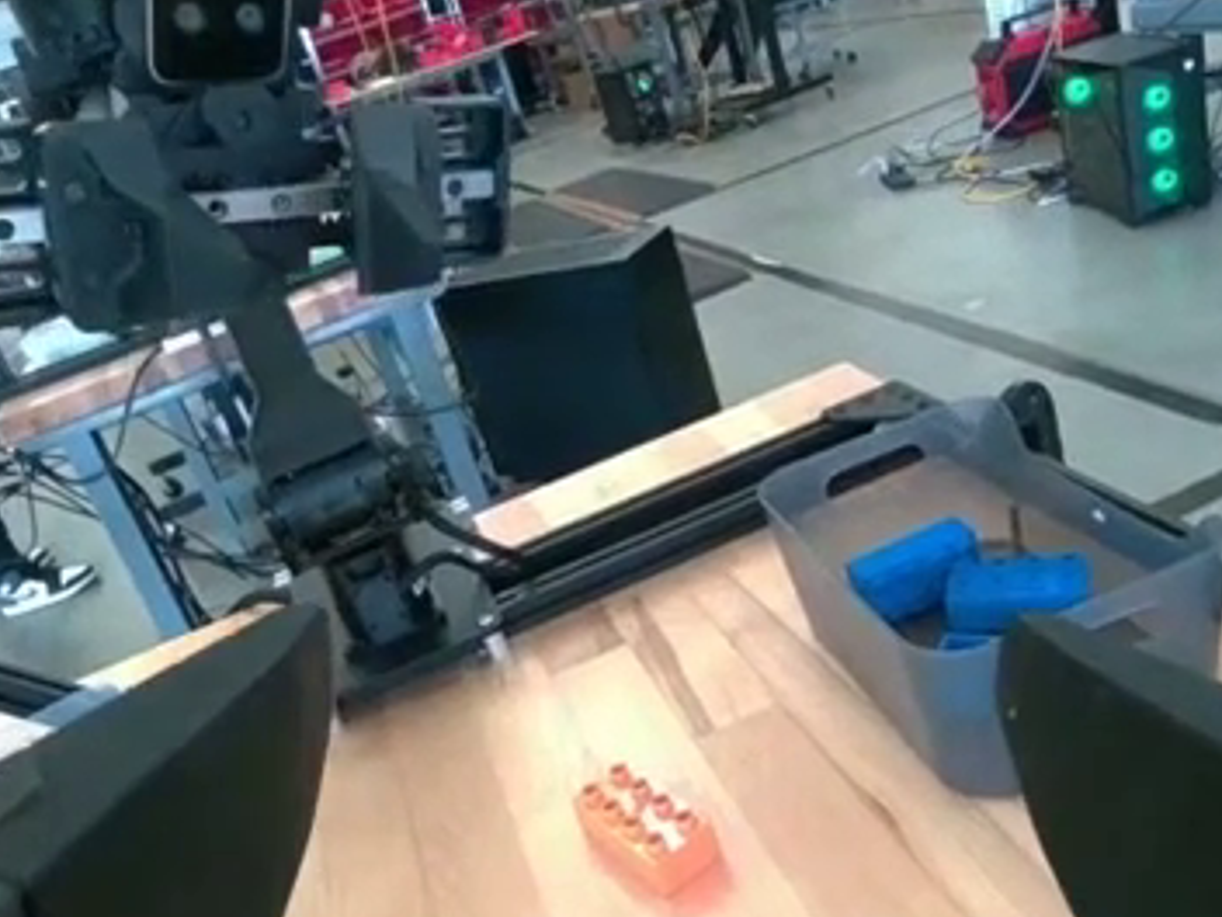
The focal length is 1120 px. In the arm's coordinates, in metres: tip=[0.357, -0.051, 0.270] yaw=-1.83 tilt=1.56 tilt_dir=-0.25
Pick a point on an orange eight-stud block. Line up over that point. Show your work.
Orange eight-stud block: pixel (647, 828)
Spot straight below the gripper: below the picture
Error right in the picture ≈ -0.063 m
Error up in the picture ≈ 0.293 m
Picture right, in the arm's axes = (cos(yaw), sin(yaw)) = (cos(-1.83), sin(-1.83)) = (-0.256, -0.967)
Picture up, in the arm's axes = (-sin(yaw), cos(yaw)) = (0.967, -0.256)
Move = error right × picture right + error up × picture up = -0.063 × (-0.256, -0.967) + 0.293 × (0.967, -0.256) = (0.299, -0.014) m
Target = tip + move = (0.357, -0.051) + (0.299, -0.014) = (0.656, -0.065) m
Length of the move = √(0.299² + (-0.014)²) = 0.299 m
Lined up already (within 0.02 m)? 0.299 ≥ 0.02, so no
